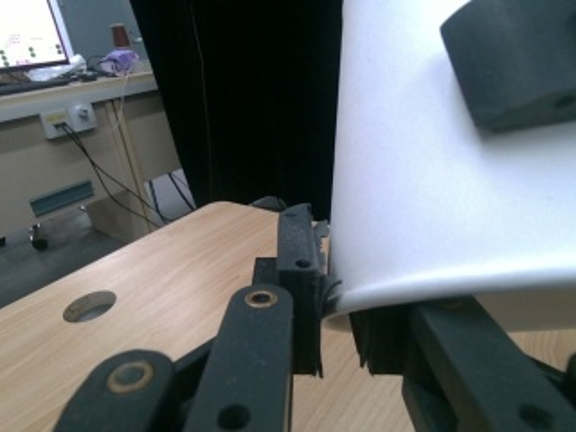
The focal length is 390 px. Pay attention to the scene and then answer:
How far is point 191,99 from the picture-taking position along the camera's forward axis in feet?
4.456

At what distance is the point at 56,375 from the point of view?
30.6 centimetres

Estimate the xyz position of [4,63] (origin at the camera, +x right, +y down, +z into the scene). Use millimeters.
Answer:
(-1071, -575, 1465)

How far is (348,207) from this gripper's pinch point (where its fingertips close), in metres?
0.027

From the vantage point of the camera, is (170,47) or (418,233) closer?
(418,233)

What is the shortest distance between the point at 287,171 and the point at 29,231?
1.492 meters

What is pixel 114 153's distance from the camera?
4.840ft

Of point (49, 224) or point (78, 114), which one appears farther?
point (49, 224)

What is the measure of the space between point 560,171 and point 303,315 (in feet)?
0.178

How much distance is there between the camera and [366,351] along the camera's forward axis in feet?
0.274

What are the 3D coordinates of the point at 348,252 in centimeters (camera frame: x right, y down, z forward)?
(1.3, 0.8, 8.6)

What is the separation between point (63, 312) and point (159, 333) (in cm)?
12.0

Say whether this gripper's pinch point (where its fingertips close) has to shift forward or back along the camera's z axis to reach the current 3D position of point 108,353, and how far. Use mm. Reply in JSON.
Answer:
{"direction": "forward", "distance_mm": 209}

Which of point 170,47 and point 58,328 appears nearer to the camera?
point 58,328

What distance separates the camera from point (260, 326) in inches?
2.56

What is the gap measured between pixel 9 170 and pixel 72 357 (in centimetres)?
119.0

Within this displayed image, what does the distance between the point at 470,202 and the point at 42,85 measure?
65.19 inches

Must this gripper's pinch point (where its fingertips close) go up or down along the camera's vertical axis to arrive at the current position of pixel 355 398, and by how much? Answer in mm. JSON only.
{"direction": "down", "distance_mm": 112}

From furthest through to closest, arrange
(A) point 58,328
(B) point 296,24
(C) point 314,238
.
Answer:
(B) point 296,24 → (A) point 58,328 → (C) point 314,238

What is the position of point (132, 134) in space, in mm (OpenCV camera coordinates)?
(-606, -319, 1518)

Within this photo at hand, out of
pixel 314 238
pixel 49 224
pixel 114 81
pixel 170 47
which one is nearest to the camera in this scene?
pixel 314 238

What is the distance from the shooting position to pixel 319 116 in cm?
127.8

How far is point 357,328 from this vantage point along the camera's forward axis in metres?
0.086

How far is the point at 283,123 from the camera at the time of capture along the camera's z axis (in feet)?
4.543

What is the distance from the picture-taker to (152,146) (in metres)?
1.595

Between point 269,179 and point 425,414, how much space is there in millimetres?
1542

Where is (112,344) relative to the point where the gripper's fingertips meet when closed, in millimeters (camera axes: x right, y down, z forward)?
(-159, 102, 217)
